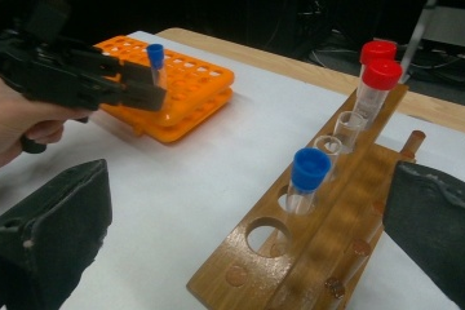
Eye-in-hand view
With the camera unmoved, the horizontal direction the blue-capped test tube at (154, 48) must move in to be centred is right.
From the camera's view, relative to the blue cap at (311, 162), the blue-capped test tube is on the left.
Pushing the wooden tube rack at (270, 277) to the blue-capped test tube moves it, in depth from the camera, farther
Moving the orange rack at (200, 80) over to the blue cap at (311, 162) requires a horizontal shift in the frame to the right.
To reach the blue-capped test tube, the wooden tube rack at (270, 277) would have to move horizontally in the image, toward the left.
